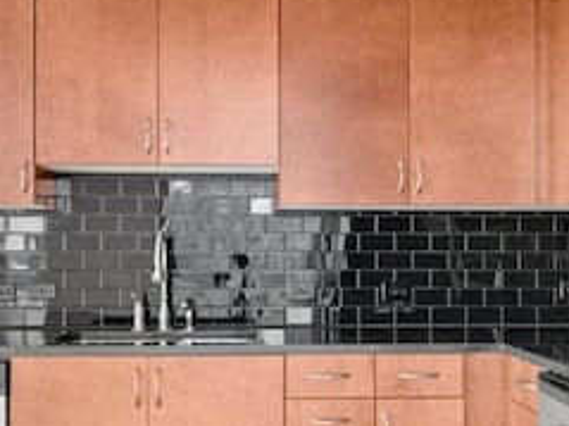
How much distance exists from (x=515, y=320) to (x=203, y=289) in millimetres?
1296

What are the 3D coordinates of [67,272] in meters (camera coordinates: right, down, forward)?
(-0.87, 0.24, 3.29)

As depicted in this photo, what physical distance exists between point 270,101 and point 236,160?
0.25m

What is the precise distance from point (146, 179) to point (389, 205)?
0.99 m

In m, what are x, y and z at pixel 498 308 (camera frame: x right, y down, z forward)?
(0.89, 0.40, 3.40)

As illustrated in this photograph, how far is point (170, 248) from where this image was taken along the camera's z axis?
3300mm

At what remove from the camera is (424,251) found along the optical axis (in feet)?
11.1

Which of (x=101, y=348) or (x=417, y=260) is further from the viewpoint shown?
(x=417, y=260)

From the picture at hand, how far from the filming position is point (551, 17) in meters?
3.06

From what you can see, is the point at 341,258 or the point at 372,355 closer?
the point at 372,355

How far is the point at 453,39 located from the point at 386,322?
45.4 inches

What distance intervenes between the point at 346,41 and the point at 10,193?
4.41ft

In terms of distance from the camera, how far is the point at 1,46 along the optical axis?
2.97m

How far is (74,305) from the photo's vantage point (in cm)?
329

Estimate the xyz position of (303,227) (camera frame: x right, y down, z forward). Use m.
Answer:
(0.08, 0.06, 3.36)

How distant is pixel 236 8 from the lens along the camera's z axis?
302cm

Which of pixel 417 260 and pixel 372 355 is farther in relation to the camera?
pixel 417 260

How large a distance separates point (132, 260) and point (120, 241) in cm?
9

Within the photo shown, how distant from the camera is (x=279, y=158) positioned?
303cm

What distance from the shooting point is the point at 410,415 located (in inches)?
111

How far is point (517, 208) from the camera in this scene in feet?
10.3
